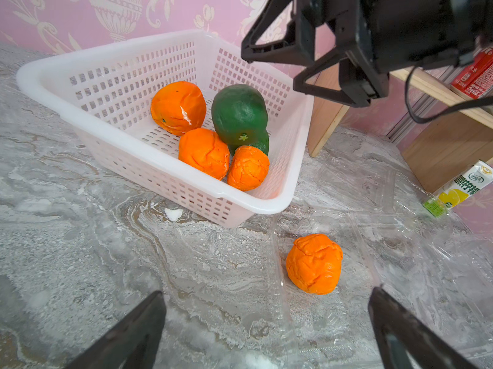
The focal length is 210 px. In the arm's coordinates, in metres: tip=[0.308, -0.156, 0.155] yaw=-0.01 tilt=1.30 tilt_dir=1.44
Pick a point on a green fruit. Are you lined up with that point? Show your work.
Green fruit: pixel (238, 108)
Going straight down, the gripper lands at: (205, 354)
Error right in the picture ≈ -0.029 m, after correcting for the viewing angle (in raw pixels, the point is right of the landing spot)
Error up in the picture ≈ 0.201 m
Picture right, in the arm's axes = (cos(yaw), sin(yaw)) = (cos(-0.01), sin(-0.01)) = (1.000, -0.010)
Picture up, in the arm's axes = (-sin(yaw), cos(yaw)) = (0.010, 1.000)
Move = error right * picture right + error up * picture up = -0.029 * (1.000, -0.010) + 0.201 * (0.010, 1.000) = (-0.027, 0.201) m
Goal = tip + move = (0.308, -0.156) + (-0.027, 0.201) = (0.281, 0.045) m
Distance to move = sqrt((-0.027)^2 + 0.201^2) = 0.203 m
Lined up (within 0.02 m)? 0.203 >= 0.02, so no
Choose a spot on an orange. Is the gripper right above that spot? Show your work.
Orange: pixel (314, 258)
Going straight down, the gripper lands at: (205, 354)
Error right in the picture ≈ 0.092 m
Error up in the picture ≈ 0.077 m
Picture right, in the arm's axes = (cos(yaw), sin(yaw)) = (cos(-0.01), sin(-0.01)) = (1.000, -0.010)
Picture up, in the arm's axes = (-sin(yaw), cos(yaw)) = (0.010, 1.000)
Move = error right * picture right + error up * picture up = 0.092 * (1.000, -0.010) + 0.077 * (0.010, 1.000) = (0.093, 0.076) m
Goal = tip + move = (0.308, -0.156) + (0.093, 0.076) = (0.401, -0.080) m
Distance to move = sqrt(0.093^2 + 0.076^2) = 0.120 m
Lined up (within 0.02 m)? 0.120 >= 0.02, so no
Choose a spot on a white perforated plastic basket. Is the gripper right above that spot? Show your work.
White perforated plastic basket: pixel (99, 85)
Going straight down, the gripper lands at: (205, 354)
Error right in the picture ≈ -0.186 m
Error up in the picture ≈ 0.212 m
Picture right, in the arm's axes = (cos(yaw), sin(yaw)) = (cos(-0.01), sin(-0.01)) = (1.000, -0.010)
Picture up, in the arm's axes = (-sin(yaw), cos(yaw)) = (0.010, 1.000)
Move = error right * picture right + error up * picture up = -0.186 * (1.000, -0.010) + 0.212 * (0.010, 1.000) = (-0.184, 0.214) m
Goal = tip + move = (0.308, -0.156) + (-0.184, 0.214) = (0.124, 0.058) m
Distance to move = sqrt((-0.184)^2 + 0.214^2) = 0.282 m
Lined up (within 0.02 m)? 0.282 >= 0.02, so no
